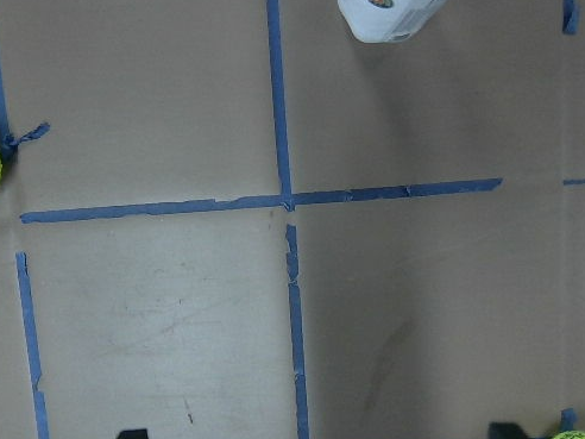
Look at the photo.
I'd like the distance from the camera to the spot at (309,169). 47.9 cm
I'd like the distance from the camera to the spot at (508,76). 47.3 cm
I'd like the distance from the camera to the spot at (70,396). 49.7 cm
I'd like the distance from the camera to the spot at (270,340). 49.4 cm
